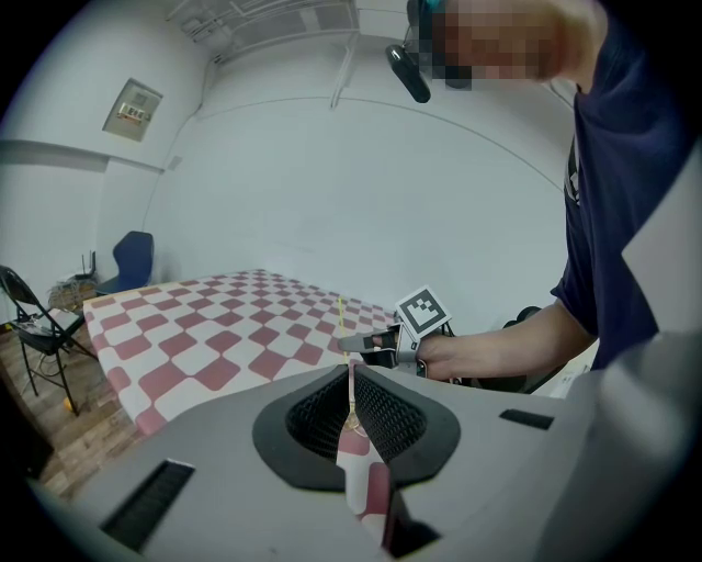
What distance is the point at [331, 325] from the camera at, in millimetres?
619mm
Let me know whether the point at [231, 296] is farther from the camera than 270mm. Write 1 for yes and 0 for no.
1
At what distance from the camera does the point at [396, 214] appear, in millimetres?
934mm
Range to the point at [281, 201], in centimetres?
101.6cm
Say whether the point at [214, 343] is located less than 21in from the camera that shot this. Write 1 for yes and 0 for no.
1
